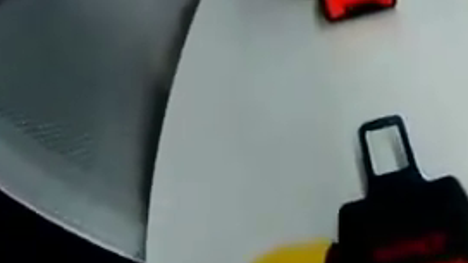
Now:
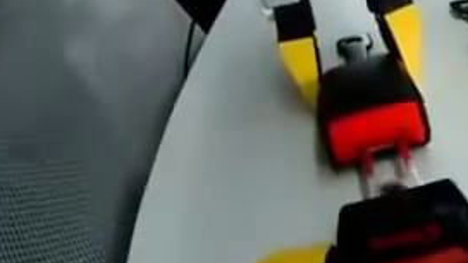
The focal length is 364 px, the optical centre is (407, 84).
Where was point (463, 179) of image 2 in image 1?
[420, 30]
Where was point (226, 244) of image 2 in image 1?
[246, 81]
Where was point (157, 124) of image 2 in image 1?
[182, 18]
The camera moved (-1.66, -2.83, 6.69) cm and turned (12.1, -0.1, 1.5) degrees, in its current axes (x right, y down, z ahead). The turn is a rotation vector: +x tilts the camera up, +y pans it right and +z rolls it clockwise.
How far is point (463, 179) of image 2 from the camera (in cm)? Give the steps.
In image 1: (420, 30)
Lens distortion: small
Corrected for the turn = (420, 30) rotated by (-12.1, 0.1, -1.5) degrees = (420, 107)
Parallax in y = 107 - 179 = -72 px
Pixels from centre = 107 - 84 = 23 px
Depth = (focal length · move down - pixels from centre · move ahead) / parallax = (364 · (-2.83) - 23 · 6.69) / (-72) = (-1030.12 - 153.87) / (-72) = -1183.99 / (-72) = 16.4 cm
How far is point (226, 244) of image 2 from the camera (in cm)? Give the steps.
In image 1: (246, 81)
Lens distortion: too large to triangulate
Estimated depth ≈ 14.0 cm
